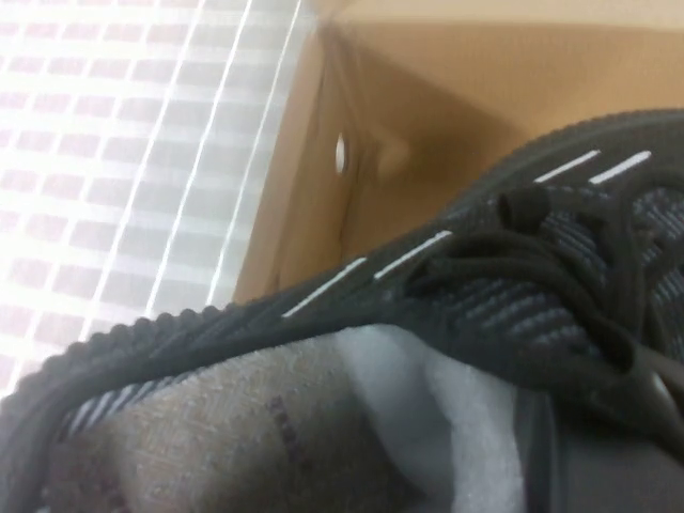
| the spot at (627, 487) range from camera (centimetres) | 4.8 |
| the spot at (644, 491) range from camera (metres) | 0.047 |
